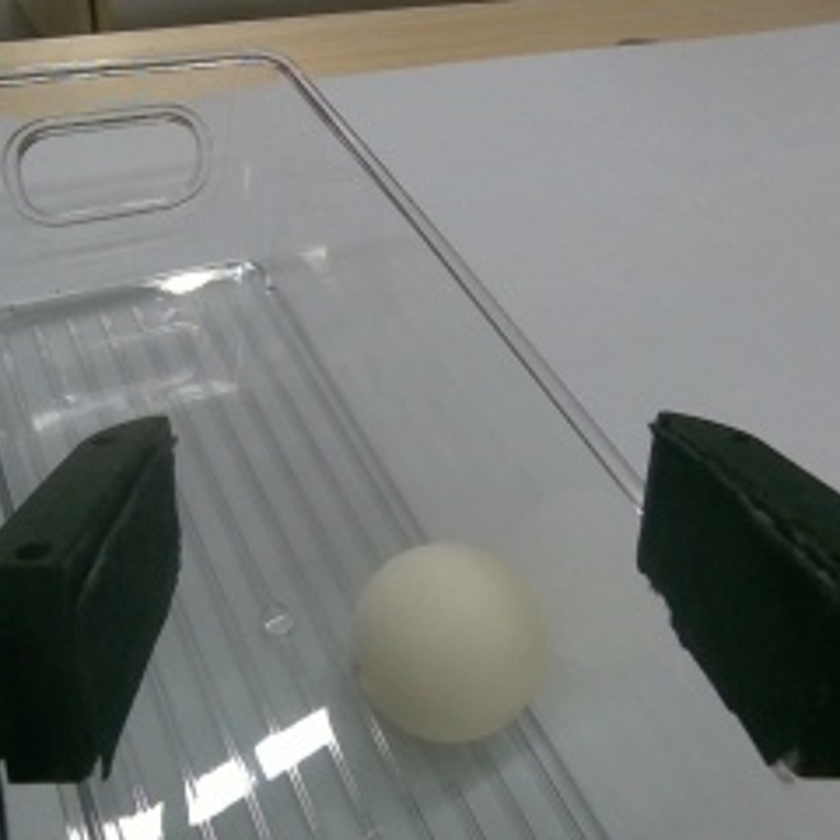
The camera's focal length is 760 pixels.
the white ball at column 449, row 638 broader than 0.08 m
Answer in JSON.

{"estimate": false}

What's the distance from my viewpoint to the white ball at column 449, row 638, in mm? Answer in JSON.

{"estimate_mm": 149}

